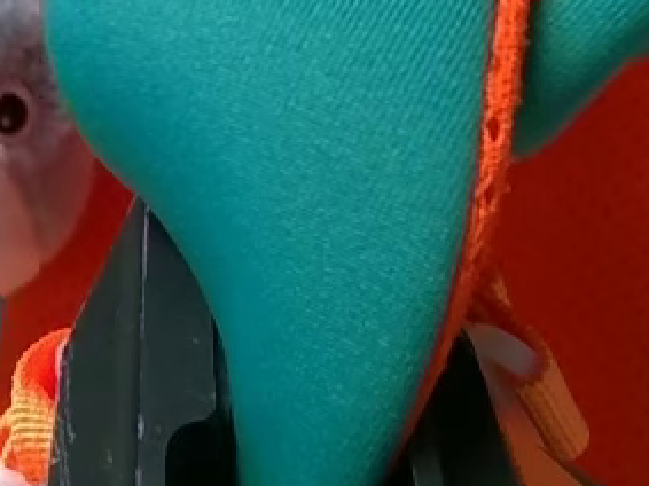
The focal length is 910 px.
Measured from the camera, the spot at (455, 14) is 7.2 cm away.
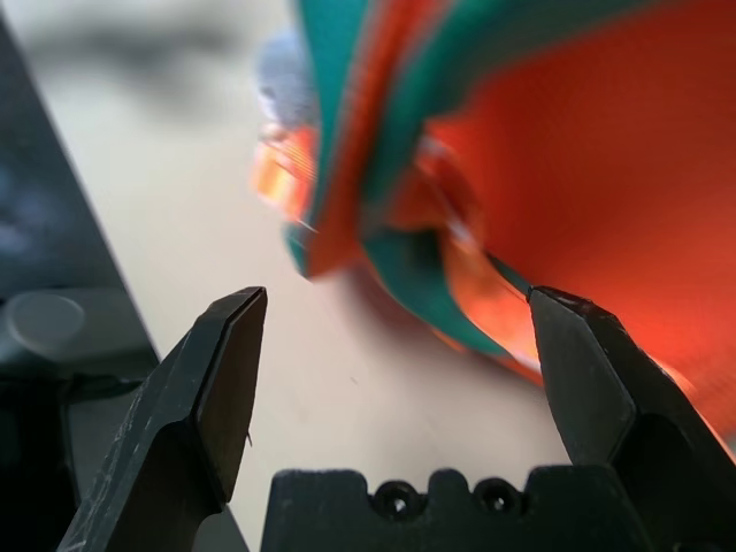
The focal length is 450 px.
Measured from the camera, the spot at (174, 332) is 27.3 cm away.
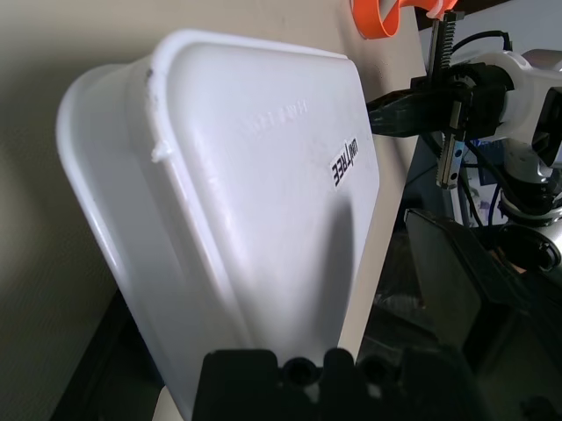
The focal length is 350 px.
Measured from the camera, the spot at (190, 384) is 8.1 cm away.
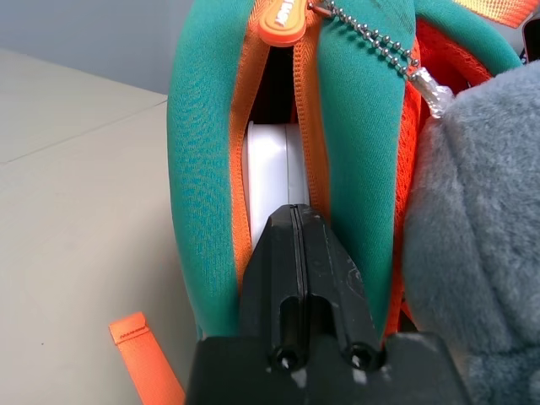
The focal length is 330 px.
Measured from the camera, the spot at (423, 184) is 11.0 cm away.
